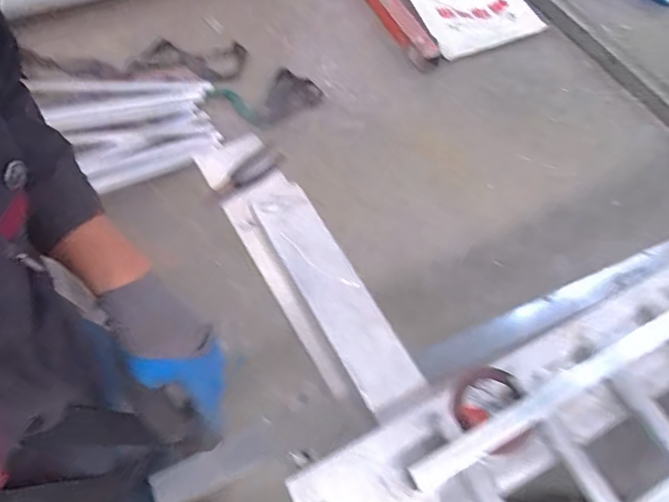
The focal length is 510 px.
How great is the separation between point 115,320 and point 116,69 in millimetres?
1661

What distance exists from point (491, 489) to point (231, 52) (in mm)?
1705

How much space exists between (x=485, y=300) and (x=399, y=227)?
35.1 cm

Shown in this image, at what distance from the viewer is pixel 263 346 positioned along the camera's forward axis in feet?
4.762

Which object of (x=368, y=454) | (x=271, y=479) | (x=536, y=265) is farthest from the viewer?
(x=536, y=265)

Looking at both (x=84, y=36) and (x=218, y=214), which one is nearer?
(x=218, y=214)

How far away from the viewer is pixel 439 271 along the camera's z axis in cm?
158.0

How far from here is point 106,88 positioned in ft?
5.852

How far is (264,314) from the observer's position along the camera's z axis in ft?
4.855

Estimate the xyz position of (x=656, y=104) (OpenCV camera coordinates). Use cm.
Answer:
(109.1, -49.7, 172.8)

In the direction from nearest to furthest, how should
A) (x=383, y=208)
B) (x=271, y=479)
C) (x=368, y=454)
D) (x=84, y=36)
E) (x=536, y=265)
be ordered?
(x=368, y=454) → (x=271, y=479) → (x=536, y=265) → (x=383, y=208) → (x=84, y=36)

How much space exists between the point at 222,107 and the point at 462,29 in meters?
0.879

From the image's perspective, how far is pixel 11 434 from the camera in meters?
0.269

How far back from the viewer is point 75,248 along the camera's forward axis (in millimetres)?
434

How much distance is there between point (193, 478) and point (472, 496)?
0.460m

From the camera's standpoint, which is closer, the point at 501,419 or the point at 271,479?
the point at 501,419

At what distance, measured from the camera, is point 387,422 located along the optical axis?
2.374 ft

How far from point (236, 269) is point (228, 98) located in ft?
2.170

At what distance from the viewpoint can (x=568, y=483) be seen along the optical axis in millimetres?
1274

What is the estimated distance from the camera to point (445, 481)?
678 millimetres

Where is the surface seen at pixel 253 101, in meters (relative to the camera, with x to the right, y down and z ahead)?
(-0.288, -0.533, 1.818)

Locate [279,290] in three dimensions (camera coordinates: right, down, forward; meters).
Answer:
(-0.102, 0.072, 0.945)

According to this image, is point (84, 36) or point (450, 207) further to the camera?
point (84, 36)
